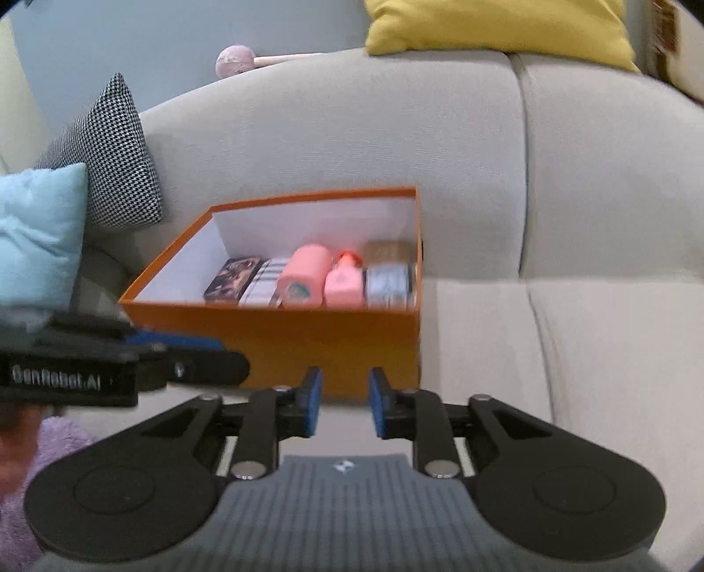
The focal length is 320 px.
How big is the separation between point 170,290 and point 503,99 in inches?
17.85

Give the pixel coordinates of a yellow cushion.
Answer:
(497, 31)

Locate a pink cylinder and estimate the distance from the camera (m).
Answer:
(305, 276), 0.362 m

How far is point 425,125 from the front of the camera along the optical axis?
1.113 feet

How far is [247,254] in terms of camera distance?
0.459m

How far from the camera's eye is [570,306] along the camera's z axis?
344mm

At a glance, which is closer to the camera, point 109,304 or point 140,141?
point 140,141

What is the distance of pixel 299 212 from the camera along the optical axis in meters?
0.401

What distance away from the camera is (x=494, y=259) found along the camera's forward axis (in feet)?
1.303

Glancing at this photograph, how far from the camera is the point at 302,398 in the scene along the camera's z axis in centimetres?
9.9

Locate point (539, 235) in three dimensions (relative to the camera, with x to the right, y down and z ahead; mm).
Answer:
(240, -80, 370)

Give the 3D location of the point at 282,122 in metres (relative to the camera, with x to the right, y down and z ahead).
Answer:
(-0.083, -0.220, 0.370)

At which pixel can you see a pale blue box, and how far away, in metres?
(387, 286), 0.348 metres

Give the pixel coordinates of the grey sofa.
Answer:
(484, 175)

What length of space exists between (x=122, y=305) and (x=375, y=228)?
298mm

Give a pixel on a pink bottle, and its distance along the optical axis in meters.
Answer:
(346, 284), 0.361 meters

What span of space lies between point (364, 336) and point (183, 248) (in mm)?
282

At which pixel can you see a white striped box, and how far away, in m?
(263,288), 0.412 m

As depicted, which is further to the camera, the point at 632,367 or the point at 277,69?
the point at 277,69

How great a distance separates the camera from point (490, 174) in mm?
347

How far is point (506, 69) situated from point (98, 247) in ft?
2.492

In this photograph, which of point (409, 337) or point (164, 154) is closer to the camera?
point (409, 337)

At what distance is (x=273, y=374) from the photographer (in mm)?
281
